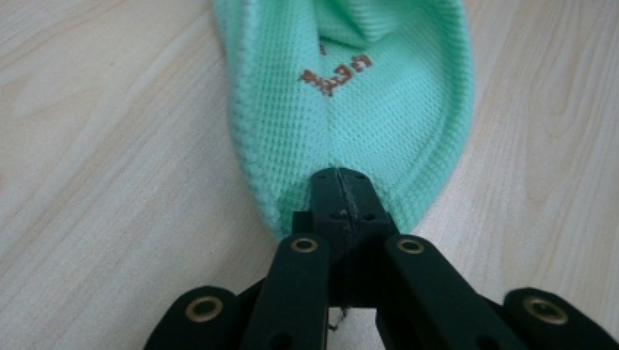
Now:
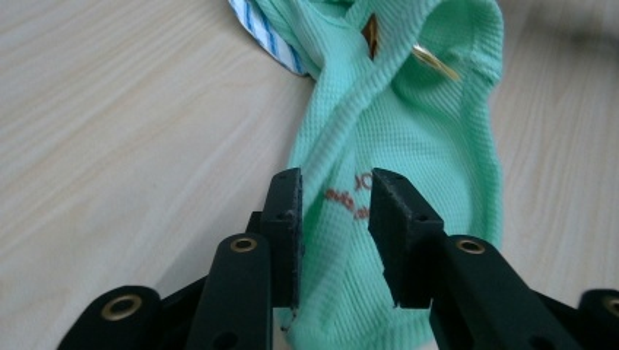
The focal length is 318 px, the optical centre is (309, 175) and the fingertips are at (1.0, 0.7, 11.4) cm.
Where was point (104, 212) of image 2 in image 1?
[48, 91]
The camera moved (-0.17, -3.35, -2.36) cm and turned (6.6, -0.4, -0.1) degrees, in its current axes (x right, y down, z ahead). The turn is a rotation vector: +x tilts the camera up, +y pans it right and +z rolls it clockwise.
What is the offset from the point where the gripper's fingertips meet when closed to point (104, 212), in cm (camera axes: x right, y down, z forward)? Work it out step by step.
Same point in image 1: (48, 91)
Lens distortion: small
Corrected for the turn = (48, 91) rotated by (-6.6, 0.4, 0.1) degrees = (58, 129)
Shift in y = 129 - 212 = -83 px
Pixels from centre = 129 - 175 = -46 px
Depth = (focal length * move down - pixels from centre * move ahead) / shift = (318 * (-3.35) - (-46) * (-2.36)) / (-83) = (-1065.3 - 108.56) / (-83) = -1173.86 / (-83) = 14.1 cm
Right of the camera ≈ -9.2 cm
Down from the camera ≈ 1.7 cm
Offset = (right, down, depth) - fingertips = (-9.2, 1.7, 14.1) - (1.0, 0.7, 11.4) = (-10.2, 1.0, 2.7) cm
Between the fingers? no
